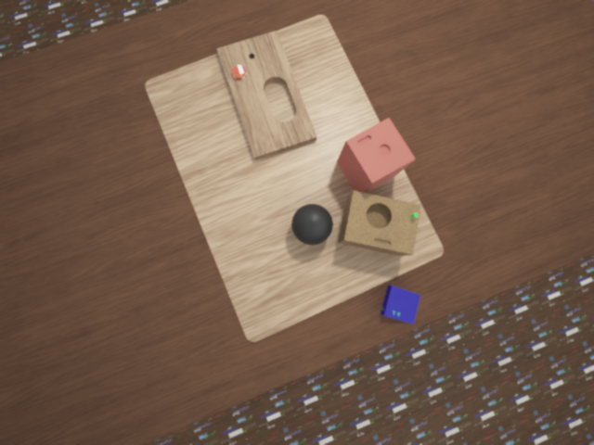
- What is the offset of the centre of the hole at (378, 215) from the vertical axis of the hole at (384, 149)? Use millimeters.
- 79 mm
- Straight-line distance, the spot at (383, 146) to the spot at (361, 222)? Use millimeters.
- 100 mm
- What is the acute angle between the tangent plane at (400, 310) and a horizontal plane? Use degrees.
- 20 degrees
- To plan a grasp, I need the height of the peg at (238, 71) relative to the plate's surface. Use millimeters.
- 6 mm
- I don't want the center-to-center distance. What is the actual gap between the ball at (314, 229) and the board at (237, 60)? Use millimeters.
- 95 mm
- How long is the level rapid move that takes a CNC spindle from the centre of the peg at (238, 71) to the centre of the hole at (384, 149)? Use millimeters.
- 245 mm
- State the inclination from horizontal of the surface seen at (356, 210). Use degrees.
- 0 degrees
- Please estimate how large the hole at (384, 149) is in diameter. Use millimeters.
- 14 mm
